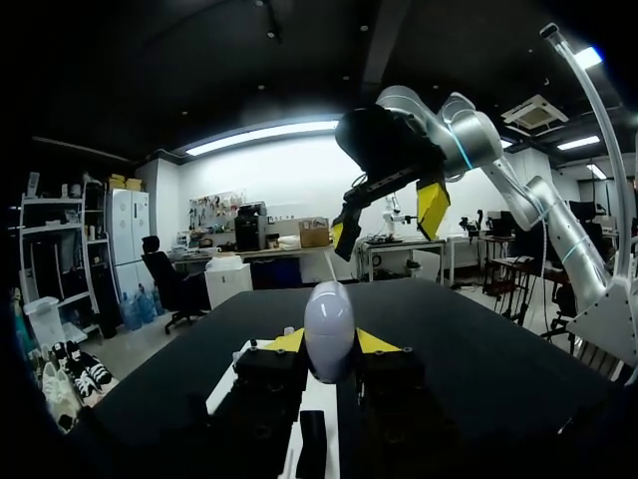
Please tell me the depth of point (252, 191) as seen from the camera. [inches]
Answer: 120.5 inches, roughly.
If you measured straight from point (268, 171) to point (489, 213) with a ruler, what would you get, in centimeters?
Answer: approx 388.5 centimeters
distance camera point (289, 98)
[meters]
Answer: Estimated at 2.503 meters.
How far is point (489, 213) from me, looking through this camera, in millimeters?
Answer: Point (489, 213) sits about 2987 millimeters away.
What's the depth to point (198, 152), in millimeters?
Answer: The depth is 2661 millimeters.
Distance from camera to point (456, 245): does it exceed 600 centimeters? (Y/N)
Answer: N
